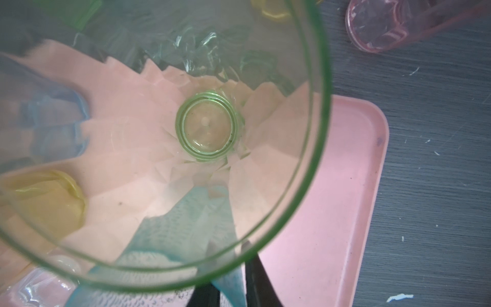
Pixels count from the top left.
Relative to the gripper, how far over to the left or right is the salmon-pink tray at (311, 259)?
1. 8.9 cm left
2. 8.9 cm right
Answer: 2
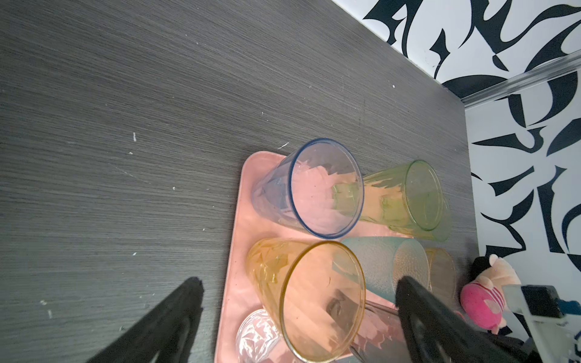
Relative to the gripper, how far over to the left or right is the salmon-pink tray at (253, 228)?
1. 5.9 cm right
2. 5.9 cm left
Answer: 2
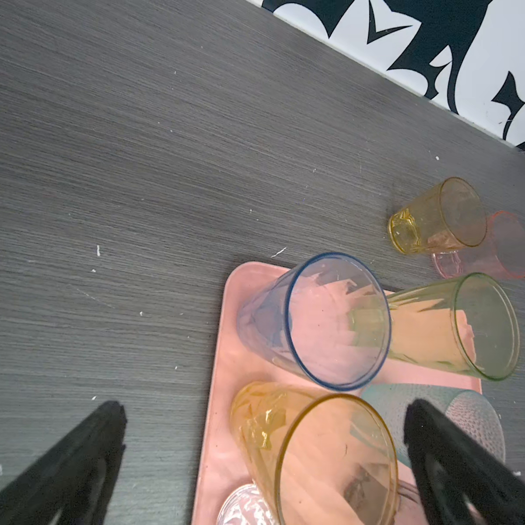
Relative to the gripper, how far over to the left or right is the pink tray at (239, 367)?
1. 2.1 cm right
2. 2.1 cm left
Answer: 2
